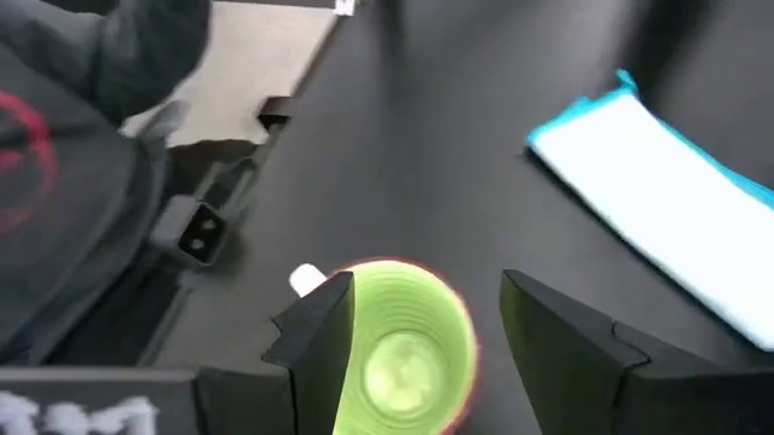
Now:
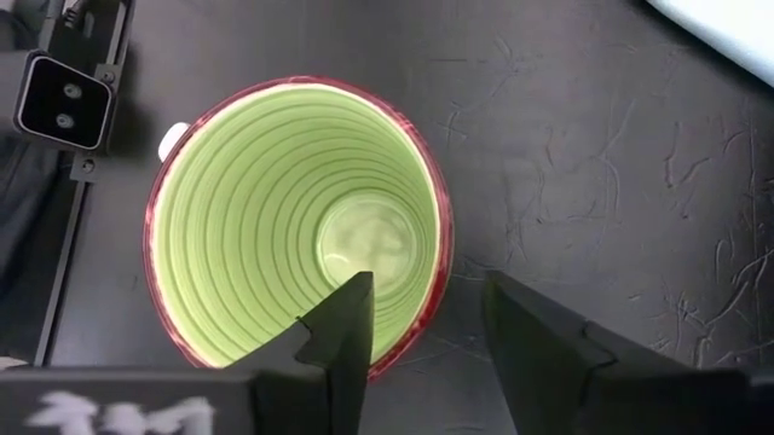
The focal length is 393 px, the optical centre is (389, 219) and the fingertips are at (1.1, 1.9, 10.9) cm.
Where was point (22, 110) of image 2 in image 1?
[181, 235]
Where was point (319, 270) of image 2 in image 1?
[366, 390]
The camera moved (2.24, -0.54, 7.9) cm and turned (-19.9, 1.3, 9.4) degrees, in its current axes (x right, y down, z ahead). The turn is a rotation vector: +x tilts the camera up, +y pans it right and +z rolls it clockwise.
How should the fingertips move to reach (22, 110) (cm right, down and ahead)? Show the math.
Match in image 1: (181, 235)
Lens distortion: small
Without the rotation = (181, 235) rotated by (19.9, -1.3, -9.4) degrees = (157, 132)
Shift in x = 157 - 22 = 135 px
Pixels from centre = 157 - 389 = -232 px
Depth = (focal length · move right - pixels from centre · move ahead) / shift = (393 · 2.24 - (-232) · 7.9) / 135 = (880.32 - (-1832.8)) / 135 = 2713.12 / 135 = 20.1 cm
Right of the camera ≈ -19.0 cm
Down from the camera ≈ -5.6 cm
From the fingertips = (right, down, depth) - fingertips = (-19.0, -5.6, 20.1) - (1.1, 1.9, 10.9) = (-20.1, -7.5, 9.2) cm
Would the fingertips close on that exact spot? no
